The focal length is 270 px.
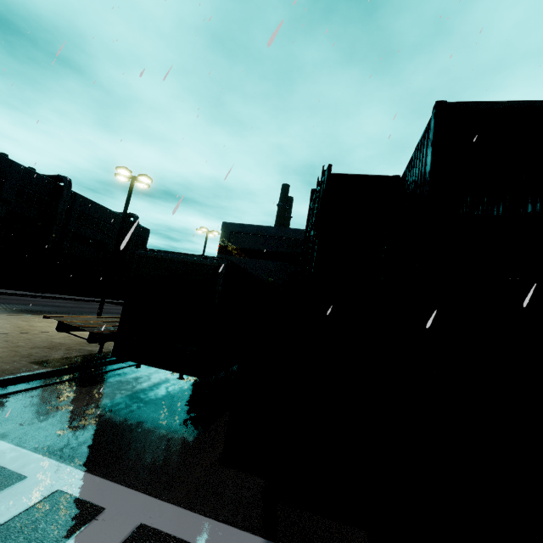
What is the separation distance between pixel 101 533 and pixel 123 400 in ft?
14.7

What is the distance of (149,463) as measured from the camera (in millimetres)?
4848

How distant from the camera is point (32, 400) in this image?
21.2ft

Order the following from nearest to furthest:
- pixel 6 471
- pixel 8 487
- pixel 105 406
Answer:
pixel 8 487
pixel 6 471
pixel 105 406

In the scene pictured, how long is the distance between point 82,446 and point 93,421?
107cm

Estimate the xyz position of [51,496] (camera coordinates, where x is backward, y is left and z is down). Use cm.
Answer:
(-375, 304, 311)

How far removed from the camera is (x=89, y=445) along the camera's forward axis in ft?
16.6

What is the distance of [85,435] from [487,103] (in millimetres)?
10830

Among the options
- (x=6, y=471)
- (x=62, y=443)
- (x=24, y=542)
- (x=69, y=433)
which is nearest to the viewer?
(x=24, y=542)

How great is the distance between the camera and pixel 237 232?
27766mm

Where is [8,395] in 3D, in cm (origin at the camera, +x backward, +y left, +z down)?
(-650, 631, 298)

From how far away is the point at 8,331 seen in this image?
38.7ft

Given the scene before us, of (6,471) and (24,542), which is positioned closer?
(24,542)

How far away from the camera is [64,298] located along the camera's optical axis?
3525cm

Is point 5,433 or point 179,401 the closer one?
point 5,433

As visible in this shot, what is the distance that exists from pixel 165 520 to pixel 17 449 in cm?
306

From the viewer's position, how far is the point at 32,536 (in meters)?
3.14

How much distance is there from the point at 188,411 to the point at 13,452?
355cm

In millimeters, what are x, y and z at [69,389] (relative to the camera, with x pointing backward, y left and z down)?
(-7492, 5584, 3243)

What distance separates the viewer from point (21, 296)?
30.0 meters

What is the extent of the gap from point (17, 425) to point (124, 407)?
205cm

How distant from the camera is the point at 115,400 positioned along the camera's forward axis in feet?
23.7

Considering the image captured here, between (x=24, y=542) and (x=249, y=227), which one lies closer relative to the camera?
(x=24, y=542)
